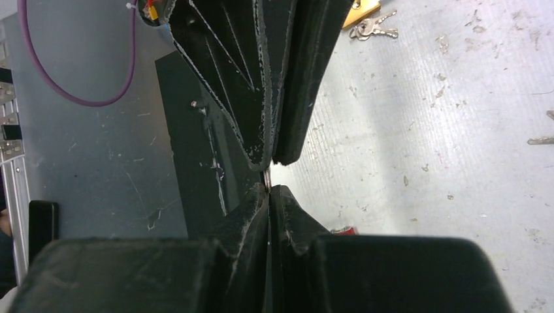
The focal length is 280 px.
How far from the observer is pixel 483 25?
27.8cm

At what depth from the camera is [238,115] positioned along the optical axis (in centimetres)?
13.0

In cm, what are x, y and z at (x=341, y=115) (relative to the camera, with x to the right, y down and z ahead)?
(7.7, -4.7, 33.1)

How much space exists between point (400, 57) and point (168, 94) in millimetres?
318

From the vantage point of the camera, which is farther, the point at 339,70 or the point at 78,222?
the point at 78,222

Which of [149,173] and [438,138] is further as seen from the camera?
[149,173]

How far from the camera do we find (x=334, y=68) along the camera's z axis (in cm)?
33.4

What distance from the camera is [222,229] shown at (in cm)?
8.7

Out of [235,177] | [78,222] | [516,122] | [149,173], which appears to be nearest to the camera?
[516,122]

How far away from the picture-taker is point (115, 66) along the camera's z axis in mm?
466

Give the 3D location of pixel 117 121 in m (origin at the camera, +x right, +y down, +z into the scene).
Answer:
(-0.260, -0.057, 0.464)

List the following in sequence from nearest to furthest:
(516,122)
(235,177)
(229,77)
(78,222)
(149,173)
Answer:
(229,77) → (516,122) → (235,177) → (149,173) → (78,222)

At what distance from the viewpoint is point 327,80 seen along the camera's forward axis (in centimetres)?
33.6

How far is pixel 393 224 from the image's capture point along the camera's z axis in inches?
12.17

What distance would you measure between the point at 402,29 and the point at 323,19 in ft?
0.82

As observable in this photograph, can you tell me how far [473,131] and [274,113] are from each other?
26.0cm

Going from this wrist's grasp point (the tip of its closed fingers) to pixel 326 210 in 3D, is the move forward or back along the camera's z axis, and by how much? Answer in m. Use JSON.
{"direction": "forward", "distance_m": 0.188}

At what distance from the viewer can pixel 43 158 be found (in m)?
0.54

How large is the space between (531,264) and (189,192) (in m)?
0.40

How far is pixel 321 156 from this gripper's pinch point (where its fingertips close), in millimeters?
200

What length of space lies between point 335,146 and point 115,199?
369mm

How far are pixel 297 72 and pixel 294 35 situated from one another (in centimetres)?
1.4

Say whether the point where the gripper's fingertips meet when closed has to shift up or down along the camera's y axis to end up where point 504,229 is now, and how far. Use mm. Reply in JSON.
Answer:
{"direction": "down", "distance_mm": 53}

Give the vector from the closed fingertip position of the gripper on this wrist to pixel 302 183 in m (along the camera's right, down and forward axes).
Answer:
(0.037, 0.016, 0.199)

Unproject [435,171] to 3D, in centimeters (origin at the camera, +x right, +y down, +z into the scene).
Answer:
(16.7, 1.6, 29.4)

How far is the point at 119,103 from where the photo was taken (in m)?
0.46

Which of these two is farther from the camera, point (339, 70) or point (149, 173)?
point (149, 173)
